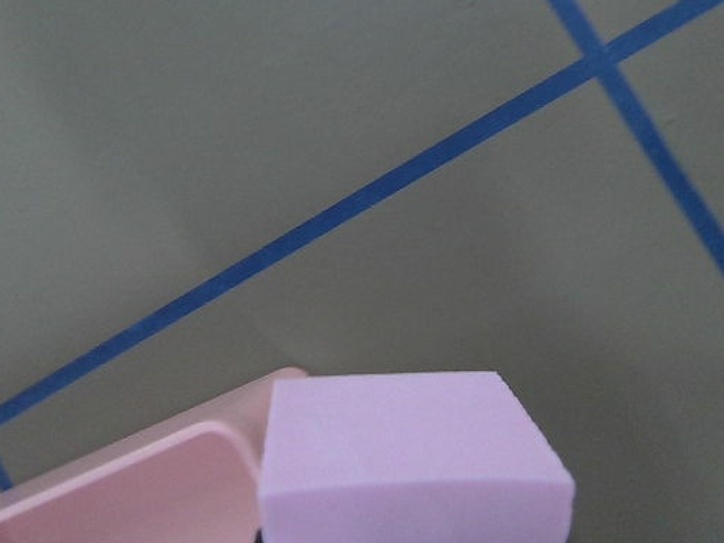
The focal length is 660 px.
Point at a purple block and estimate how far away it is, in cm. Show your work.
Pixel: (382, 459)
Edge pixels: (263, 459), (558, 459)
Span in pixels = 558 - 263 = 295 px
Real span ~ 7.1 cm
Distance from the camera = focal length * real span / span in pixels = 660 * 7.1 / 295 = 15.9 cm
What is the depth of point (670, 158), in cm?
28.8
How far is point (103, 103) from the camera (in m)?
0.349
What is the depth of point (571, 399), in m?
0.304
